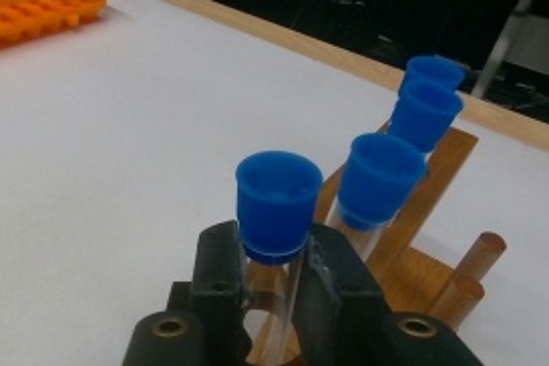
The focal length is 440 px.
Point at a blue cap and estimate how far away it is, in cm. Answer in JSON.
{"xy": [280, 177], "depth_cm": 7.0}
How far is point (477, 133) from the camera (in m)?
0.349
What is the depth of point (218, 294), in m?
0.074
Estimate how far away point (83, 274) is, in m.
0.224
